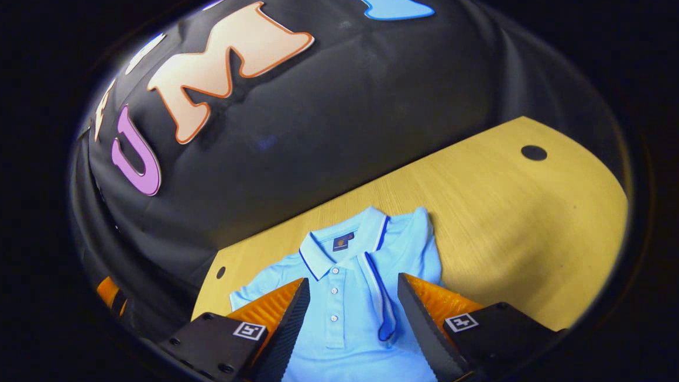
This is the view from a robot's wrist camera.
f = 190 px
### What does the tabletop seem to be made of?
It seems to be made of wood or a wood-look laminate.

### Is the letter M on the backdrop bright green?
No, the letter M is a pale peach colour with an orange-brown edge.

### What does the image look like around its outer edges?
Dark, with a rounded fisheye border

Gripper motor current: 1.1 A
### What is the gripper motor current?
1.1 A

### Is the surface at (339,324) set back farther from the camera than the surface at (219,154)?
no

